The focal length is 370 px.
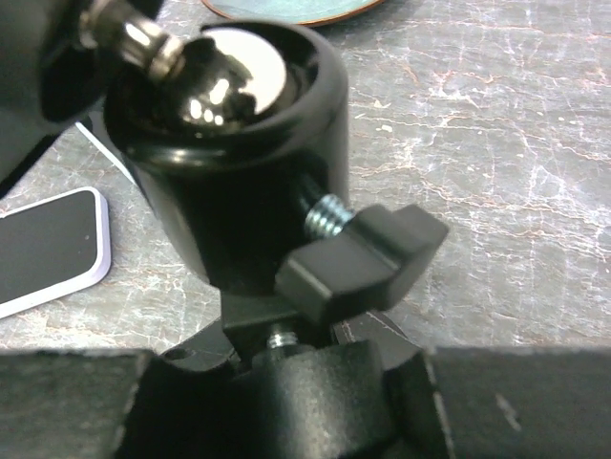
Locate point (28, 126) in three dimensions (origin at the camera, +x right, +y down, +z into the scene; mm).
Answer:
(-47, -18, 63)

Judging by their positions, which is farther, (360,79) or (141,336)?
(360,79)

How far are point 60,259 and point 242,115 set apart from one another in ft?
0.734

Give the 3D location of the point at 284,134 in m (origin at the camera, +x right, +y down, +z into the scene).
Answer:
(-0.003, -0.016, 0.064)

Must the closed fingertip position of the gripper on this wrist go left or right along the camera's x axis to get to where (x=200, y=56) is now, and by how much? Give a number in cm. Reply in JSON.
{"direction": "left", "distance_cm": 1.7}

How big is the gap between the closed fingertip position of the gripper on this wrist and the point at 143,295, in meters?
0.123

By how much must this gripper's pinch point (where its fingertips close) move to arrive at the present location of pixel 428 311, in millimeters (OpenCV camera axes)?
(69, 23, 51)

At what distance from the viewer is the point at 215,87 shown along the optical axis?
0.213ft

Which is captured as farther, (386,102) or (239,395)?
(386,102)

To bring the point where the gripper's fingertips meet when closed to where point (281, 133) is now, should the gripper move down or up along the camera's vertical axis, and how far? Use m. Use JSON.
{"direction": "up", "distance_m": 0.037}

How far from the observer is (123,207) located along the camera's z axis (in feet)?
0.856

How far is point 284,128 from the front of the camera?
6.4 centimetres

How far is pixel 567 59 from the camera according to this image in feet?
0.914

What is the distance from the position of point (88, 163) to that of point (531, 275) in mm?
312

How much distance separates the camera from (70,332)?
8.62 inches

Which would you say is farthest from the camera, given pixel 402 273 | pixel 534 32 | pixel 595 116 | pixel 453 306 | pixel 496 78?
pixel 534 32

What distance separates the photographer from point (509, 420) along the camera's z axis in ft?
0.099

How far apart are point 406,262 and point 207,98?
0.044 meters

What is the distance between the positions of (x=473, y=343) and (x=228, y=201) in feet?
0.557

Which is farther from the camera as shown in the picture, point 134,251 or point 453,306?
point 134,251

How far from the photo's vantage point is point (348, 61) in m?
0.307

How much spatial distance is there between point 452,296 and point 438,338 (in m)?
0.024

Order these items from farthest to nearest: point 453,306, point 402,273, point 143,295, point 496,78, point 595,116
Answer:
1. point 496,78
2. point 595,116
3. point 143,295
4. point 453,306
5. point 402,273

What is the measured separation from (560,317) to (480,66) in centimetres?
19.7

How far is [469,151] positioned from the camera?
0.813ft

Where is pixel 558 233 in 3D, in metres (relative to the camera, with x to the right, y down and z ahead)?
(0.146, 0.002, 0.212)

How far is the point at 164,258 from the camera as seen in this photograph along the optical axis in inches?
9.28
